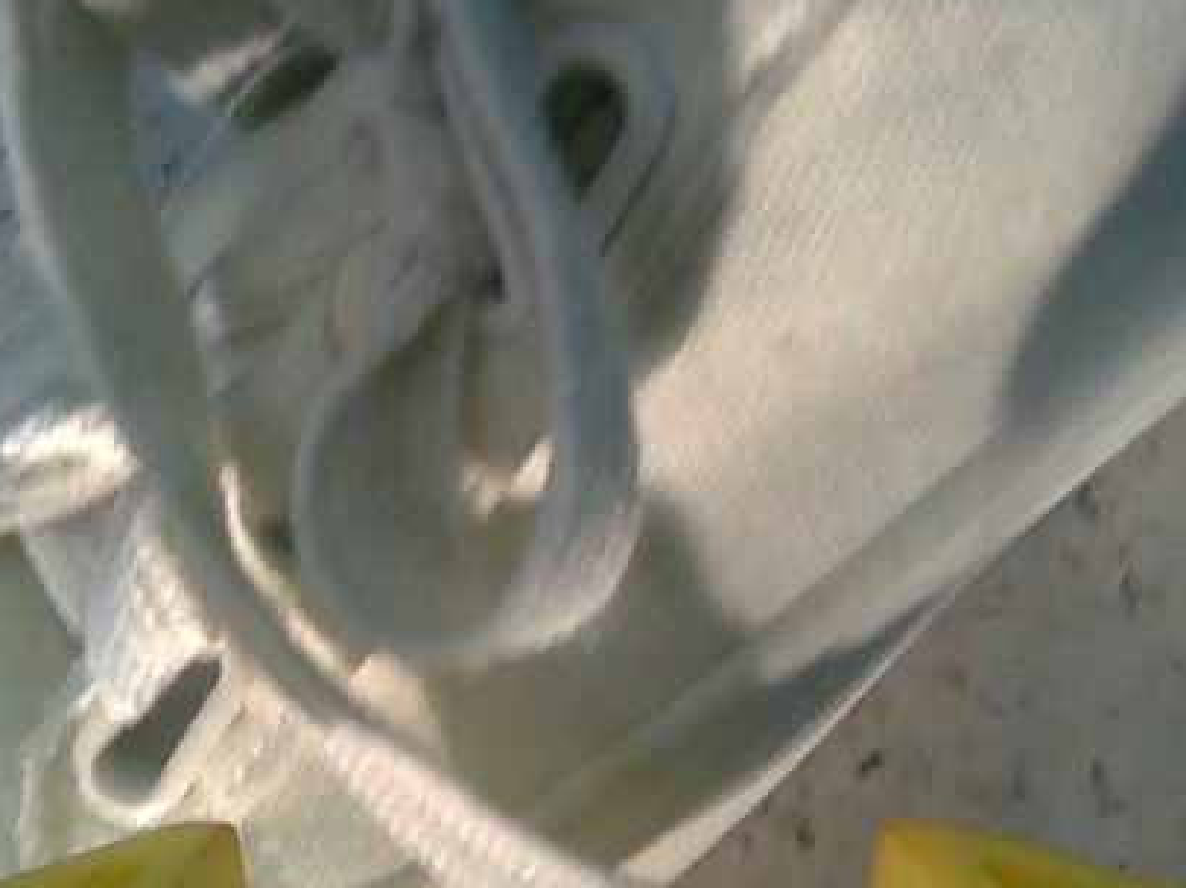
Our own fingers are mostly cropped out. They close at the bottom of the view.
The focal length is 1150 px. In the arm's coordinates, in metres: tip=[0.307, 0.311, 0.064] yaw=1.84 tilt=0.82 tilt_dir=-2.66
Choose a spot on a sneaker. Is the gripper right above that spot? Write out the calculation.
Sneaker: pixel (915, 240)
Where the gripper would land: (594, 876)
Error right in the picture ≈ 0.033 m
Error up in the picture ≈ 0.044 m
Picture right, in the arm's axes = (cos(yaw), sin(yaw)) = (cos(1.84), sin(1.84)) = (-0.266, 0.964)
Picture up, in the arm's axes = (-sin(yaw), cos(yaw)) = (-0.964, -0.266)
Move = error right × picture right + error up × picture up = 0.033 × (-0.266, 0.964) + 0.044 × (-0.964, -0.266) = (-0.051, 0.020) m
Target = tip + move = (0.307, 0.311) + (-0.051, 0.020) = (0.256, 0.331) m
Length of the move = √((-0.051)² + 0.020²) = 0.055 m
Lined up (within 0.02 m)? 0.055 ≥ 0.02, so no
